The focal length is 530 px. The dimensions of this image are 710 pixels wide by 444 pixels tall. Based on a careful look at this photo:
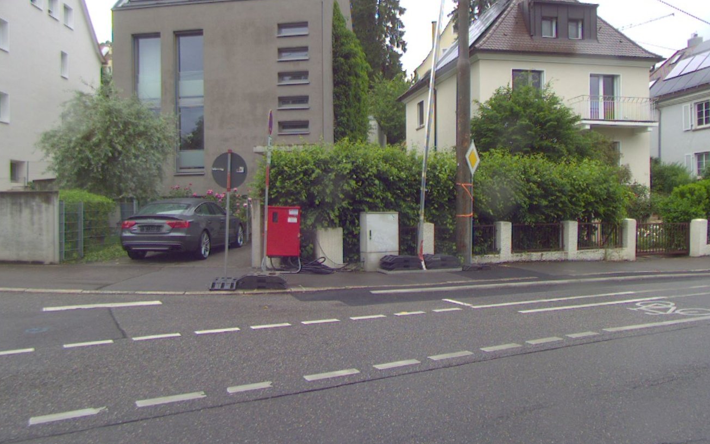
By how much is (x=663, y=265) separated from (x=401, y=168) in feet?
23.8

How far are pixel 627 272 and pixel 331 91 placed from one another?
40.6ft

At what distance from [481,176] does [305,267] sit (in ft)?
16.6

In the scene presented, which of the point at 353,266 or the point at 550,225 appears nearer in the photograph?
the point at 353,266

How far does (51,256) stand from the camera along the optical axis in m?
11.4

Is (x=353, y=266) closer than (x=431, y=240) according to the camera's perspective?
Yes

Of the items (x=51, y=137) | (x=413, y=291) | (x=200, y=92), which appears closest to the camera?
(x=413, y=291)

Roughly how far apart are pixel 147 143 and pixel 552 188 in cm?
1111

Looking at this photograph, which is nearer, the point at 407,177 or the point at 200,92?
the point at 407,177

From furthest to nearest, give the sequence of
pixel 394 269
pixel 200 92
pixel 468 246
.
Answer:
pixel 200 92, pixel 468 246, pixel 394 269

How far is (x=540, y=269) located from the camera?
39.8 feet

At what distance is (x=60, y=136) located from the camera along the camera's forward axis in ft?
48.0

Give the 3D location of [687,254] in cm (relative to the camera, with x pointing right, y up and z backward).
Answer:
(1036, -94, -1713)

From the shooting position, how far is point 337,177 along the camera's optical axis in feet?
37.3

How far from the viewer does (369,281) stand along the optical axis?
31.3 ft

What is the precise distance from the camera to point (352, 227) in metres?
11.2

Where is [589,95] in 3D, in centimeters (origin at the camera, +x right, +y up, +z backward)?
(1253, 649, -2896)

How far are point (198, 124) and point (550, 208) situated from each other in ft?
49.0

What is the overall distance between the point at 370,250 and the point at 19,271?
22.1ft

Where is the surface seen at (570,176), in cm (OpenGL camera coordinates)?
(592, 121, -1497)

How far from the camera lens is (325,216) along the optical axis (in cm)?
1162

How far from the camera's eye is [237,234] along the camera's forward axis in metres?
15.4

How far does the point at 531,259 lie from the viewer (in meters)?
14.0
